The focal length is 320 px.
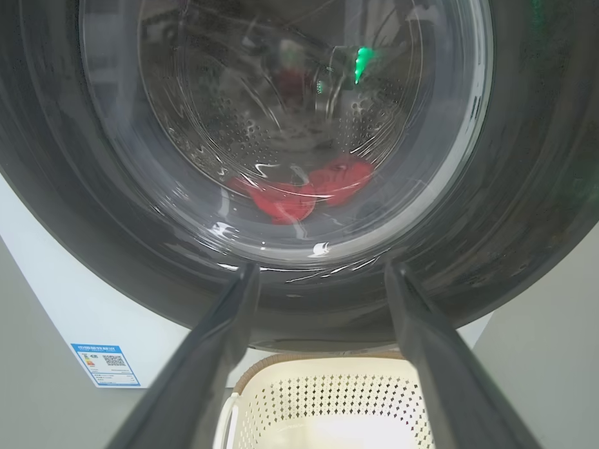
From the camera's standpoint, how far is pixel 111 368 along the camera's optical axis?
48.9 cm

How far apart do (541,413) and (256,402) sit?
474 millimetres

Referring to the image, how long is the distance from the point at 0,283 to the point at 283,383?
0.725 metres

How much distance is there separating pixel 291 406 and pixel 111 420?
280 millimetres

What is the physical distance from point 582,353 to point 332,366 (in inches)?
21.55

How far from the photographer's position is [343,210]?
14.27 inches

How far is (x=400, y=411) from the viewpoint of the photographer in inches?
18.36

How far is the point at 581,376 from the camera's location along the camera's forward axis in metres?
0.541

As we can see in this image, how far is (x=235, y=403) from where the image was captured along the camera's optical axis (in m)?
0.370

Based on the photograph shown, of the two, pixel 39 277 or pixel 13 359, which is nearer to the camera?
pixel 39 277

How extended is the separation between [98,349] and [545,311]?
2.865ft

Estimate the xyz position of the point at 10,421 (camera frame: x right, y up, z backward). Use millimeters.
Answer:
(-446, -304, -491)

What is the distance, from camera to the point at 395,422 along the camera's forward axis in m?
0.471

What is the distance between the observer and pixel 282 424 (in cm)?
47.6

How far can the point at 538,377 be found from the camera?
54.3 cm

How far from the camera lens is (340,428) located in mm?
476

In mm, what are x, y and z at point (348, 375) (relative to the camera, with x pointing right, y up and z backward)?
(72, -221, -454)

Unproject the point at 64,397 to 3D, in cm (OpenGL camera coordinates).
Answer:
(-38.3, -28.2, -52.5)

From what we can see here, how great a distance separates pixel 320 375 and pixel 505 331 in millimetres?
443
